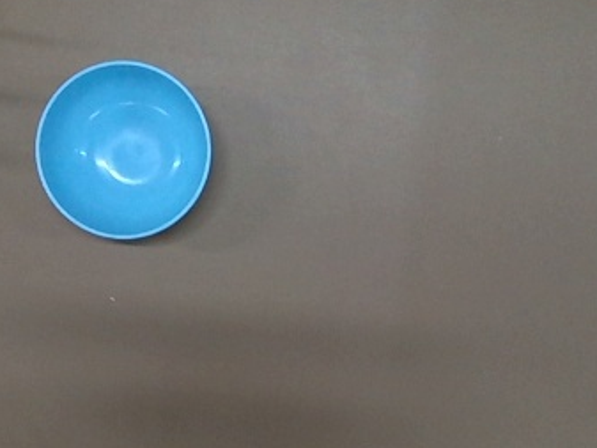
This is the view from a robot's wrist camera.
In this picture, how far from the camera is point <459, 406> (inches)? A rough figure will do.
Around 23 in
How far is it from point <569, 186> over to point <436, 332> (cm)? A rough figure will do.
Around 16 cm
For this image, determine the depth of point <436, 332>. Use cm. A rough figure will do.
Around 58 cm
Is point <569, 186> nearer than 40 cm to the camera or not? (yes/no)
No
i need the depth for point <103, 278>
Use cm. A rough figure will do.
Around 56 cm
